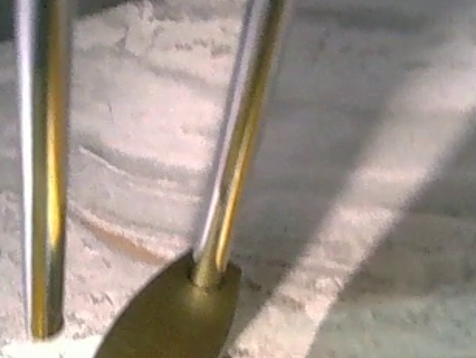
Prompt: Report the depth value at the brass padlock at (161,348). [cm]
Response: 7.7 centimetres.

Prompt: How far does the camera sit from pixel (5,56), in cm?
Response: 10.2 centimetres.

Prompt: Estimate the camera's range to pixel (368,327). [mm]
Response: 90 millimetres.

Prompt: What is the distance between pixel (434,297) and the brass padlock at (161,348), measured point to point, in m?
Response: 0.039 metres.

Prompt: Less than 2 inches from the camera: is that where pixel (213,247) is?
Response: No.

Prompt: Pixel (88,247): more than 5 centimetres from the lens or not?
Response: Yes.

